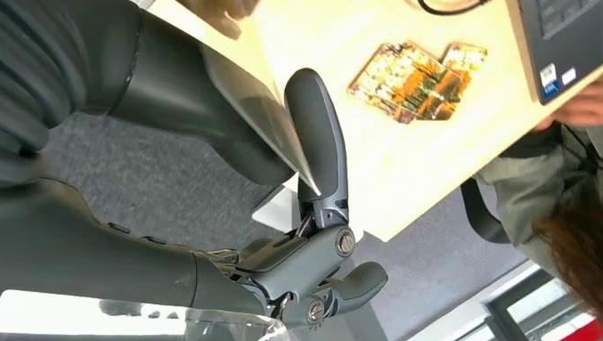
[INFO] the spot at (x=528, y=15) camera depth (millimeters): 347
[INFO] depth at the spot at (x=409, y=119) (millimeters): 406
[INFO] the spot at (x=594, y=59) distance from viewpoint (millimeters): 418
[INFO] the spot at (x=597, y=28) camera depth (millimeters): 386
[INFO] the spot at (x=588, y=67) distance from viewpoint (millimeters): 424
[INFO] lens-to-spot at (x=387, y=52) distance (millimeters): 341
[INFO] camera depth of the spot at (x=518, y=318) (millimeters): 3259
